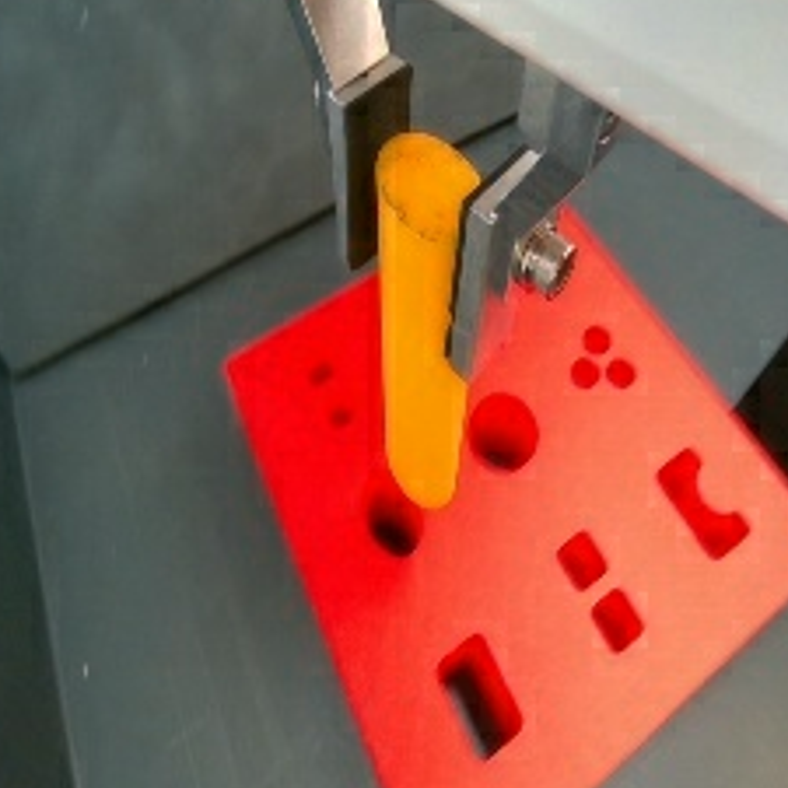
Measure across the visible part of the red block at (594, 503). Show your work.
Real size ≈ 23.3 cm
Edges: (317, 614), (750, 441)
Size in the image = √((750 − 317)² + (614 − 441)²) = 466 px
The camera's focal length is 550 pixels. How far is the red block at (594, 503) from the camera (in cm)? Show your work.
Distance from the camera = focal length × real size ÷ size in the image = 550 × 23.3 ÷ 466 = 27.5 cm
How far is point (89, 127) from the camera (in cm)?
35.4
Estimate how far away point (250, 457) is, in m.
0.344
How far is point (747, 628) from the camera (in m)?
0.248
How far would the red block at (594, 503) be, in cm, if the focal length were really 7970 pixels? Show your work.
Distance from the camera = focal length × real size ÷ size in the image = 7970 × 23.3 ÷ 466 = 398.5 cm
